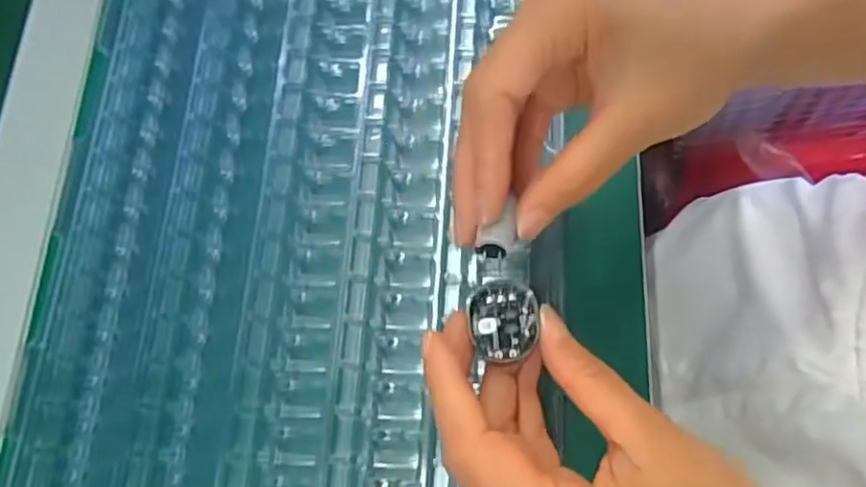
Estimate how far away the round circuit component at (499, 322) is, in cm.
23.3
